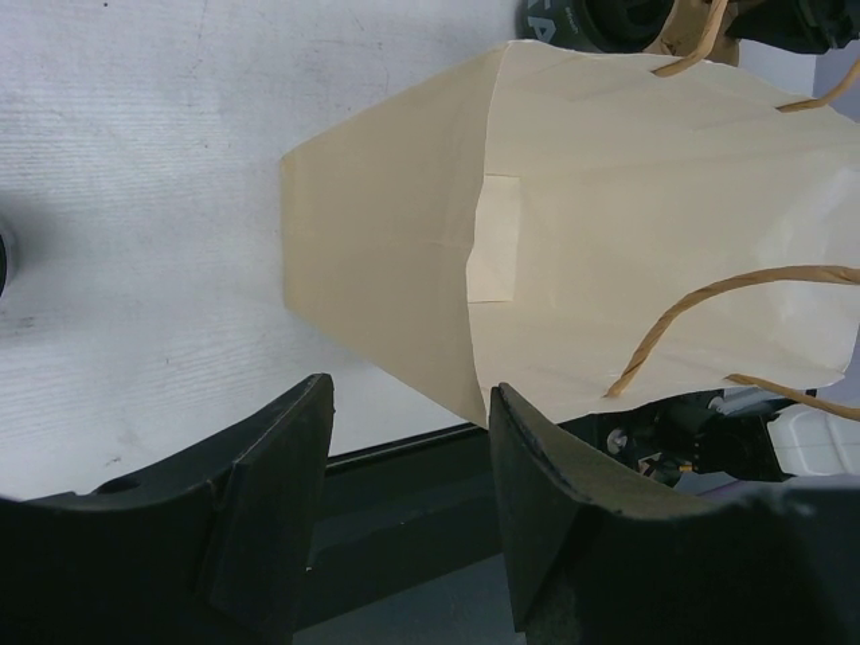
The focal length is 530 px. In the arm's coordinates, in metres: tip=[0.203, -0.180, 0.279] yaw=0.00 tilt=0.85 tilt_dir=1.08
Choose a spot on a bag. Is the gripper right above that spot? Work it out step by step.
Bag: at (497, 227)
Where the gripper would land: (251, 300)
Gap right in the picture ~ 0.209 m
Gap up in the picture ~ 0.056 m
Picture right, in the arm's axes = (cos(yaw), sin(yaw)) = (cos(0.00), sin(0.00)) = (1.000, 0.000)
Picture up, in the arm's axes = (-sin(yaw), cos(yaw)) = (0.000, 1.000)
Move = gap right * picture right + gap up * picture up = 0.209 * (1.000, 0.000) + 0.056 * (0.000, 1.000) = (0.209, 0.056) m
Goal = tip + move = (0.203, -0.180) + (0.209, 0.056) = (0.412, -0.124) m
Length of the move = sqrt(0.209**2 + 0.056**2) = 0.216 m
Lined up (within 0.02 m)? 0.216 >= 0.02, so no
